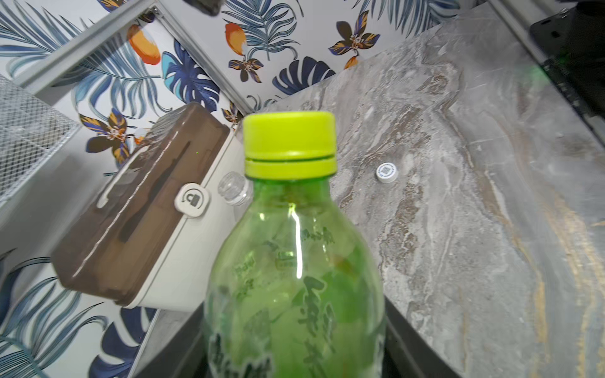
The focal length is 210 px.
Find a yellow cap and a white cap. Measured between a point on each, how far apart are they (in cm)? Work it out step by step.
Yellow cap: at (288, 140), depth ≈ 6.1 cm
White cap: at (387, 172), depth ≈ 34.3 cm
Gap in the image plane ≈ 14.8 cm
Depth gap = 34.3 - 6.1 = 28.2 cm
Straight-line distance = √(gap in the image plane² + depth gap²) = √(14.8² + 28.2²) = 31.8 cm
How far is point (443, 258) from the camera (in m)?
0.25
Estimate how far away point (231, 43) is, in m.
0.67
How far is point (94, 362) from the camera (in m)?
0.39
